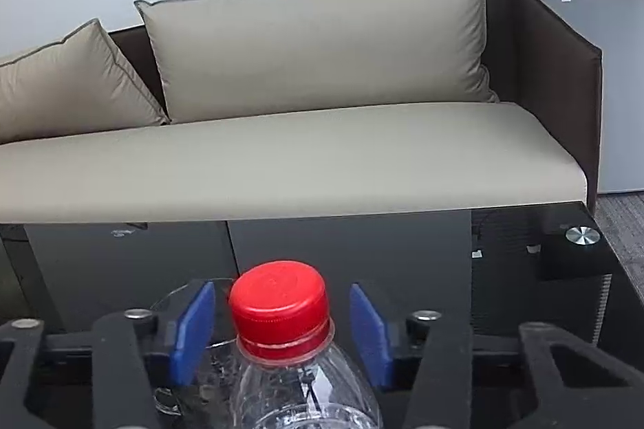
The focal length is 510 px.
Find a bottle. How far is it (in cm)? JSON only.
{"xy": [296, 384], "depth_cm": 18.1}
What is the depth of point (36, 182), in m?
1.25
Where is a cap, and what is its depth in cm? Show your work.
Location: (277, 303)
Edge pixels: (234, 322), (327, 302)
Apparent size = √((327 − 234)² + (322 − 302)²) = 95 px
True size ≈ 3.4 cm
Distance = focal length × true size / apparent size = 510 × 3.4 / 95 = 18.3 cm
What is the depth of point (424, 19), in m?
1.33
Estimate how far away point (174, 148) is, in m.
1.33
